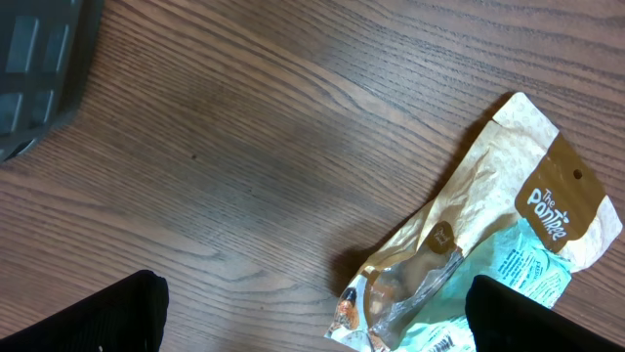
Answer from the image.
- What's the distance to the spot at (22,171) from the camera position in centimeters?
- 24 centimetres
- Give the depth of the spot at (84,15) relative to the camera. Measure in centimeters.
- 19 centimetres
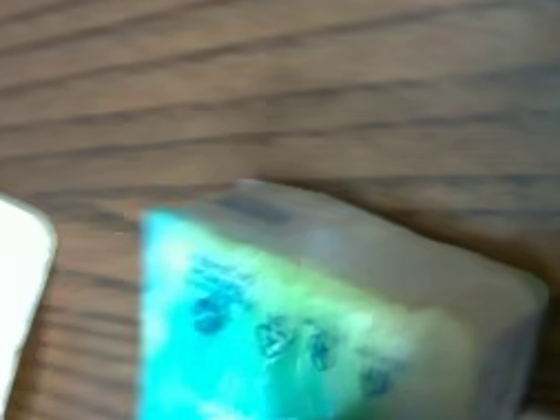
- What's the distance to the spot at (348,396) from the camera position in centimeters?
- 8 centimetres
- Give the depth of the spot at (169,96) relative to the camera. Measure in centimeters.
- 13 centimetres
